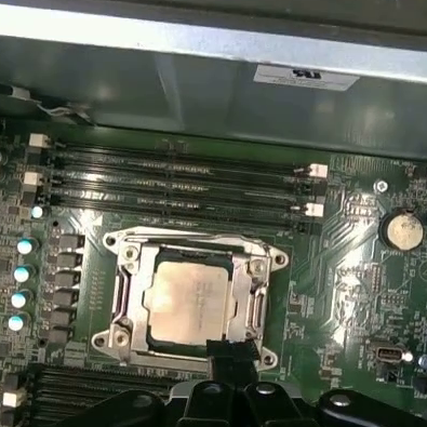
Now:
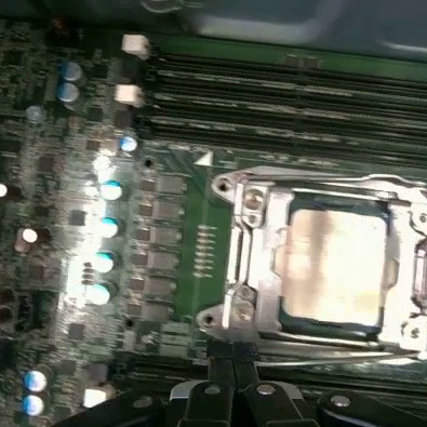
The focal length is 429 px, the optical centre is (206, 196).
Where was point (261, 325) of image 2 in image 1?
[135, 346]
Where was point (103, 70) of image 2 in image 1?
[21, 152]
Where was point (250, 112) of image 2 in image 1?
[131, 186]
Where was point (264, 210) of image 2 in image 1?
[138, 261]
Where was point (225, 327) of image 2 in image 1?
[110, 346]
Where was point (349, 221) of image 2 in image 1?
[202, 269]
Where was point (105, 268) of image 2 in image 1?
[20, 304]
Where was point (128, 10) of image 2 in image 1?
[34, 111]
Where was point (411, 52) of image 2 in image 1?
[254, 139]
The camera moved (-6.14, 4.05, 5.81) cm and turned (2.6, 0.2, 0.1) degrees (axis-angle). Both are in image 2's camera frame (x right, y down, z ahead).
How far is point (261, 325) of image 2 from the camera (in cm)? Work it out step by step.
Match in image 1: (135, 346)
Lens distortion: small
With the camera's turn undone = (135, 346) rotated by (-2.6, -0.2, -0.1) degrees = (133, 368)
Parallax in x = 133 - 261 = -128 px
Pixels from centre = 133 - 206 = -73 px
Depth = (focal length * move right - pixels from centre * move ahead) / parallax = (429 * (-6.14) - (-73) * 5.81) / (-128) = (-2634.06 - (-424.13)) / (-128) = -2209.93 / (-128) = 17.3 cm
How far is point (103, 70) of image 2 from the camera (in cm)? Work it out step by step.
Match in image 1: (21, 152)
Lens distortion: small
With the camera's turn undone = (21, 152) rotated by (-2.6, -0.2, -0.1) degrees = (20, 172)
Parallax in y = 172 - 70 = 102 px
Pixels from centre = 172 - 196 = -24 px
Depth = (focal length * move down - pixels from centre * move ahead) / parallax = (429 * 4.05 - (-24) * 5.81) / 102 = (1737.45 - (-139.44)) / 102 = 1876.89 / 102 = 18.4 cm
